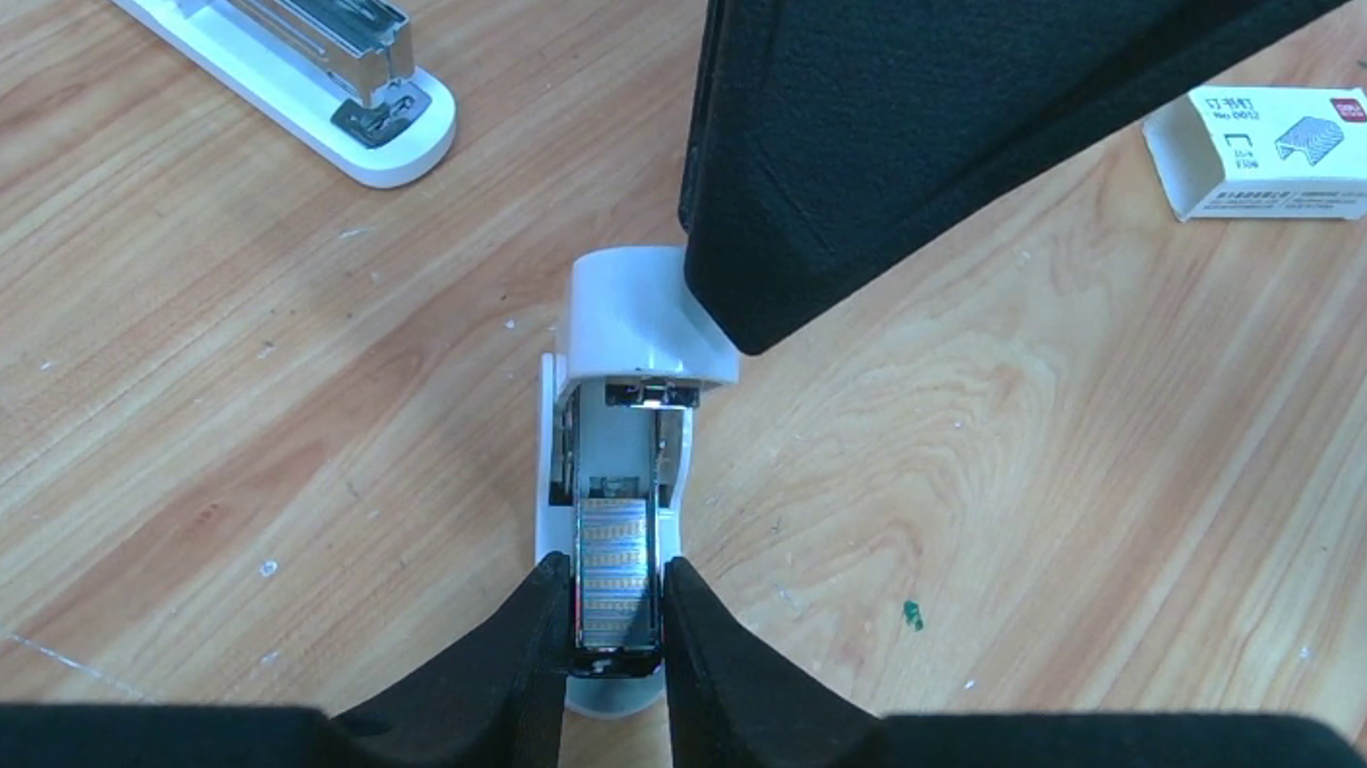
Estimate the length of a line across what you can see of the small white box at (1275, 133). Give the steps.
Real size ≈ 3.2 cm
Opposite edges: (1275, 87), (1276, 215)
Size in the image = √((1276 − 1275)² + (215 − 87)²) = 128 px
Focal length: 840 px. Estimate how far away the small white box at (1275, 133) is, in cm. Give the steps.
Depth = focal length × real size ÷ size in the image = 840 × 3.2 ÷ 128 = 21.0 cm
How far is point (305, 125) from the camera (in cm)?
17.9
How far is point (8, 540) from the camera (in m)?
0.151
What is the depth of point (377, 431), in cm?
16.7
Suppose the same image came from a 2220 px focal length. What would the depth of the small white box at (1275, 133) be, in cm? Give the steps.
Depth = focal length × real size ÷ size in the image = 2220 × 3.2 ÷ 128 = 55.5 cm
